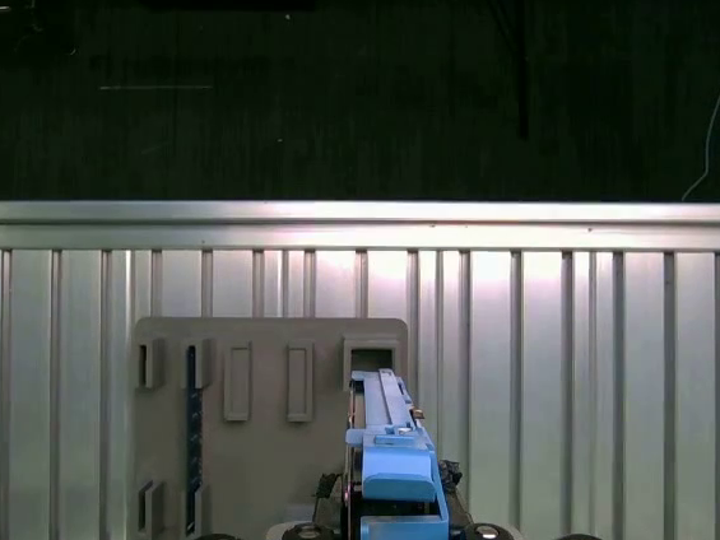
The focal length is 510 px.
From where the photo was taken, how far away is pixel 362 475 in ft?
0.450

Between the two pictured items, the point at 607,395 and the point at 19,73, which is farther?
the point at 19,73

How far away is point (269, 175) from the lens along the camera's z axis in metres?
1.217

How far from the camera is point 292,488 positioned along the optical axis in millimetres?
374

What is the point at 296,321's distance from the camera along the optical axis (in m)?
0.377

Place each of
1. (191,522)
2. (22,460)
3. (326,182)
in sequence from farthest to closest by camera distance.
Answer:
(326,182)
(22,460)
(191,522)

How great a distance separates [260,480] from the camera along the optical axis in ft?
1.227

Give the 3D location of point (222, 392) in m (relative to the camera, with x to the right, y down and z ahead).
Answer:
(-0.103, 0.092, 0.374)

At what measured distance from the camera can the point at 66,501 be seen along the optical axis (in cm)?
37.8

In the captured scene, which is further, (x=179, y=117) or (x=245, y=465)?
(x=179, y=117)

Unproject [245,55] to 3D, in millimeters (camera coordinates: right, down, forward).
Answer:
(-278, -520, 1231)

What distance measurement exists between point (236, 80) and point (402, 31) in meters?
0.417

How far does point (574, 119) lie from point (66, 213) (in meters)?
1.169

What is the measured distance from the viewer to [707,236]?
1.280ft

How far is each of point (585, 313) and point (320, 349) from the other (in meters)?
0.205

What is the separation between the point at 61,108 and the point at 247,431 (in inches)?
46.62

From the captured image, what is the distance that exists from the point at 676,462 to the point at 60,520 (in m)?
0.477

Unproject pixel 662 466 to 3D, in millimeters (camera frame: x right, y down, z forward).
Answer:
(233, 152, 384)

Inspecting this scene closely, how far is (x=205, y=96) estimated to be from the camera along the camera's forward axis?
1226mm

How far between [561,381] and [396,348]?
0.140 metres

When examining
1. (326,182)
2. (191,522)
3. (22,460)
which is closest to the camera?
(191,522)

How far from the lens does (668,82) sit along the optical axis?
1242mm

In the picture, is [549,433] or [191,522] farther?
[549,433]
